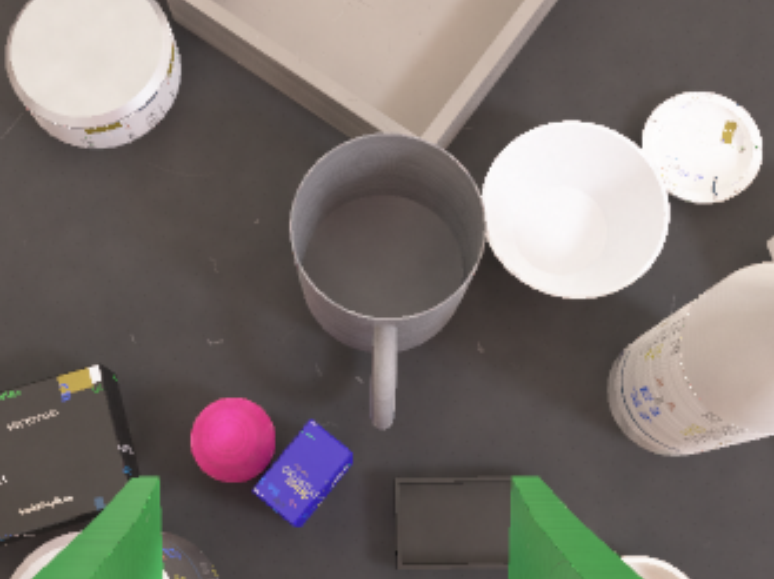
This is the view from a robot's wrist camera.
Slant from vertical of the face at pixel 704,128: 88 deg
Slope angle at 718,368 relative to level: 65 deg
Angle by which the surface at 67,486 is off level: 0 deg
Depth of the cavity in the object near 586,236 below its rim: 0.033 m
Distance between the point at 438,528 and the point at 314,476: 0.086 m
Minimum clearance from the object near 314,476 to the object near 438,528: 0.021 m
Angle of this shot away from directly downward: 15 deg
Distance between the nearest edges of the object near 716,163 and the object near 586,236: 0.022 m
